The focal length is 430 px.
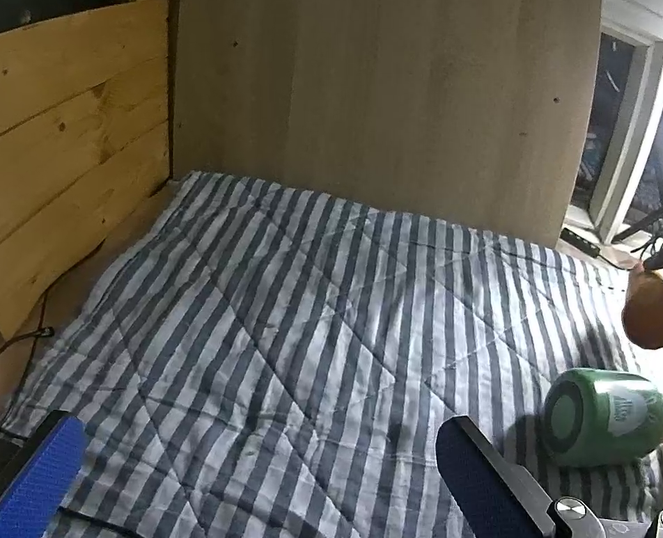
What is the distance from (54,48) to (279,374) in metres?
0.40

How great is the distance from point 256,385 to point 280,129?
37.2 centimetres

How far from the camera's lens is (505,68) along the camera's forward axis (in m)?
0.47

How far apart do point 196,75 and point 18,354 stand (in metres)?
0.45

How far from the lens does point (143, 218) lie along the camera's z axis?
0.52 m

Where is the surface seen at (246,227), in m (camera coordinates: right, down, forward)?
(-0.100, -0.049, 0.501)

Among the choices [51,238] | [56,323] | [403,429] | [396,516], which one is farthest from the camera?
[51,238]

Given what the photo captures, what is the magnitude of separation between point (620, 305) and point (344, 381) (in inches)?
15.86

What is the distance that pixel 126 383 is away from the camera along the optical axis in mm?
313

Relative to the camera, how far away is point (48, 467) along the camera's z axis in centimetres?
7.6

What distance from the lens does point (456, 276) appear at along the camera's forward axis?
478mm

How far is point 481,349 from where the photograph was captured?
0.40m

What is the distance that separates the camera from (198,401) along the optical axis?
1.024 feet

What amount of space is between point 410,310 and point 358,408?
0.13m

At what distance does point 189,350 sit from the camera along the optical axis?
0.35 meters

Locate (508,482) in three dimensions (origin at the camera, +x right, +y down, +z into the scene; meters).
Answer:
(0.039, 0.044, 0.078)

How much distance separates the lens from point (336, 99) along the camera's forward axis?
0.54 metres

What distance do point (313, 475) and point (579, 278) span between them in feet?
1.42

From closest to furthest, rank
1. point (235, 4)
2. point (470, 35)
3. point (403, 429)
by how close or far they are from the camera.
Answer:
point (403, 429) → point (470, 35) → point (235, 4)

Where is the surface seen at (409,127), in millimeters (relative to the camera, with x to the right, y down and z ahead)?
(105, -183, 533)

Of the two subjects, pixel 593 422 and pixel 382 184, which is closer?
pixel 593 422

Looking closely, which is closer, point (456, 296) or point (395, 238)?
point (456, 296)

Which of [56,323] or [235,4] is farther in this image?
[235,4]
